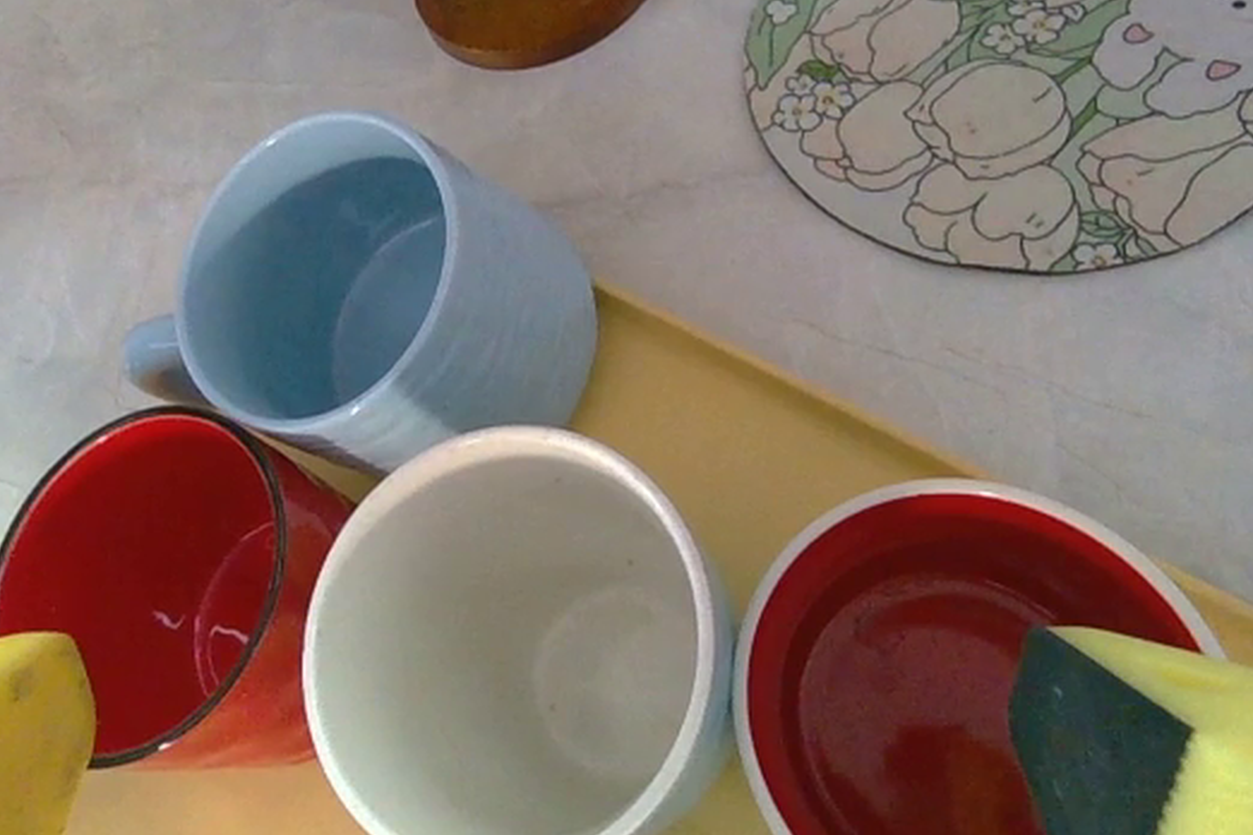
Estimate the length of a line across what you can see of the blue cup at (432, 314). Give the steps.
Physical size ≈ 12.3 cm
Opposite edges: (196, 230), (589, 371)
Size in pixels = √((589 − 196)² + (371 − 230)²) = 418 px
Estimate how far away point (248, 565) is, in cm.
31.0
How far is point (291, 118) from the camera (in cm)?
41.4
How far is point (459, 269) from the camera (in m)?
0.230
